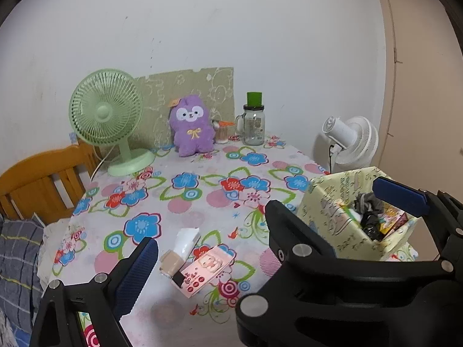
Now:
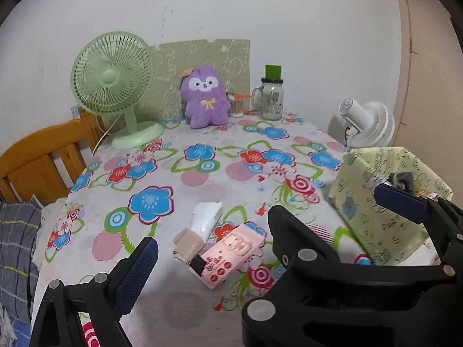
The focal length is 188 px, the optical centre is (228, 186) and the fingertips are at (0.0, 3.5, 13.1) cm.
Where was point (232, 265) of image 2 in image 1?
[205, 279]
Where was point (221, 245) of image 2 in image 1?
[197, 263]
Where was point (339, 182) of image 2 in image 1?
[303, 207]
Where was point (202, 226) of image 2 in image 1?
[182, 248]
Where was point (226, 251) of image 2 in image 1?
[200, 268]
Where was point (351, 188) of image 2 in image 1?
[313, 213]
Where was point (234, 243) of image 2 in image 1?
[207, 262]
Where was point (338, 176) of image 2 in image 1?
[302, 202]
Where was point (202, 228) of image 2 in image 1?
[182, 250]
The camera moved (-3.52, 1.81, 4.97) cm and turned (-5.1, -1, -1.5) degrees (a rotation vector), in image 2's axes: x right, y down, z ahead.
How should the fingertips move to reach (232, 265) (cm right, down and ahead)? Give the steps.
Match in image 1: (205, 279)
Lens distortion: too large to triangulate
Depth ≈ 19.4 cm
Right of the camera ≈ 0.4 cm
Down from the camera ≈ 8.6 cm
From the fingertips = (right, down, depth) - fingertips = (0.4, 8.6, 19.4) - (0.0, 3.5, 13.1) = (0.4, 5.1, 6.3) cm
Between the fingers? no
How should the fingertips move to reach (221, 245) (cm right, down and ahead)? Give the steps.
Match in image 1: (197, 263)
Lens distortion: too large to triangulate
Depth ≈ 21.5 cm
Right of the camera ≈ -0.9 cm
Down from the camera ≈ 6.9 cm
From the fingertips = (right, down, depth) - fingertips = (-0.9, 6.9, 21.5) - (0.0, 3.5, 13.1) = (-0.9, 3.4, 8.4) cm
Between the fingers? no
